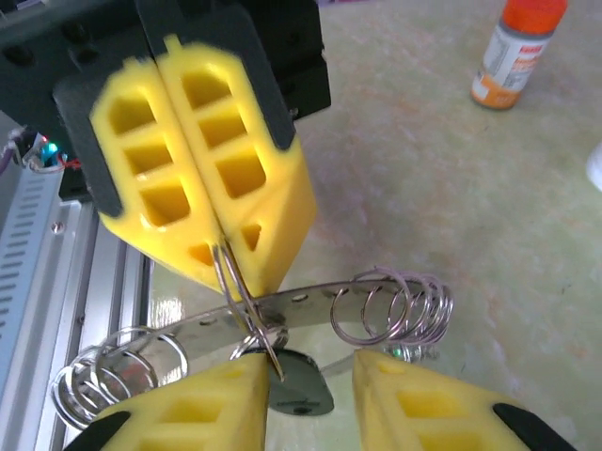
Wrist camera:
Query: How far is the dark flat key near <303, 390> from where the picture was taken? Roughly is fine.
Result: 11 cm
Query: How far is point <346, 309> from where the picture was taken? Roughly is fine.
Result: 12 cm
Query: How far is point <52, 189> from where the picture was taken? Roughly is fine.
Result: 37 cm
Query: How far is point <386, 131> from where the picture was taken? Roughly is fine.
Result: 40 cm
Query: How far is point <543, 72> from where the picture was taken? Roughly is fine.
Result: 45 cm
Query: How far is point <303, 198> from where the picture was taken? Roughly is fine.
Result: 9 cm
